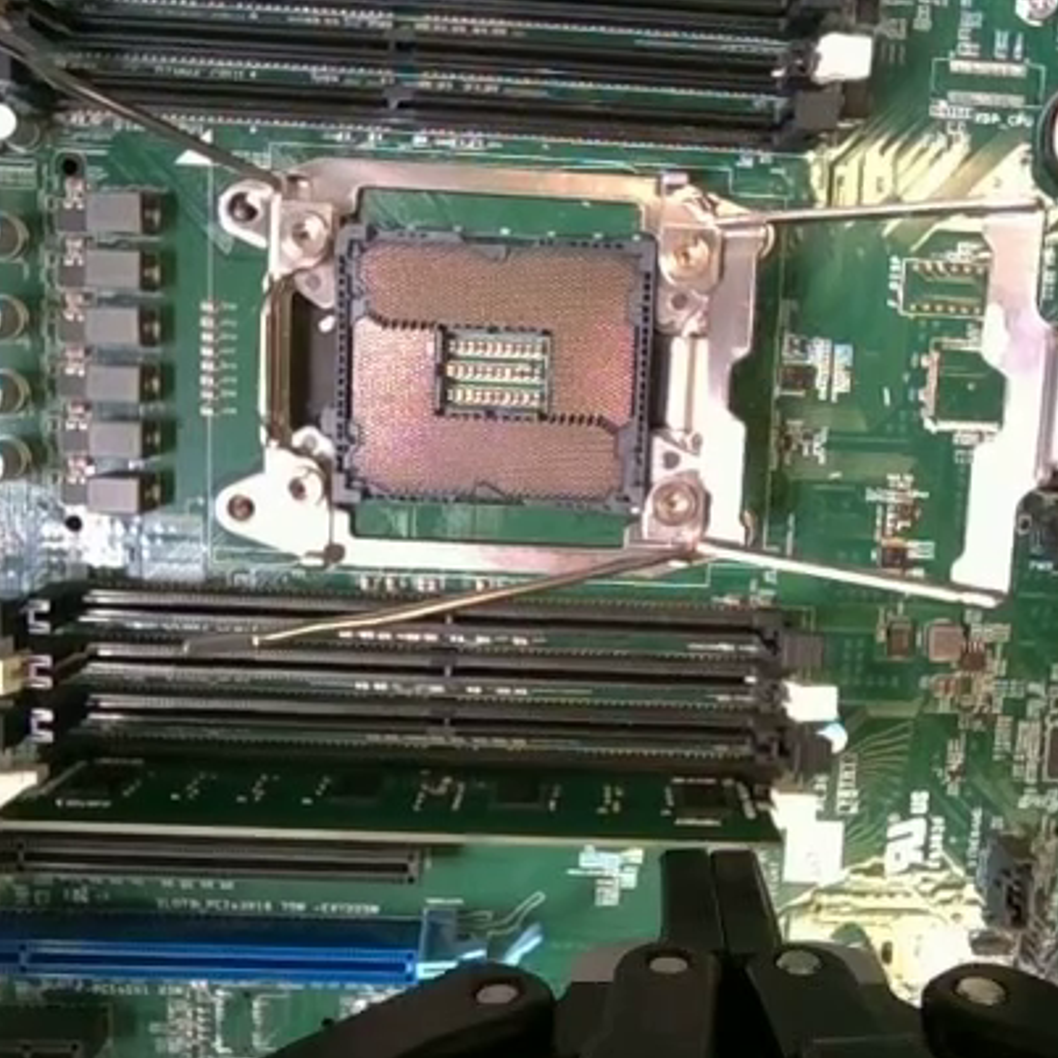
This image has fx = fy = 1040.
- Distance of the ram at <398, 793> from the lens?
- 18.9 cm
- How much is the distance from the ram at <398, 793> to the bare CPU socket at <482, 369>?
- 8.0 cm
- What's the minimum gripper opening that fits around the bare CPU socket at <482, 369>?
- 5.8 cm
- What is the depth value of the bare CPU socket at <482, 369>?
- 19.7 cm
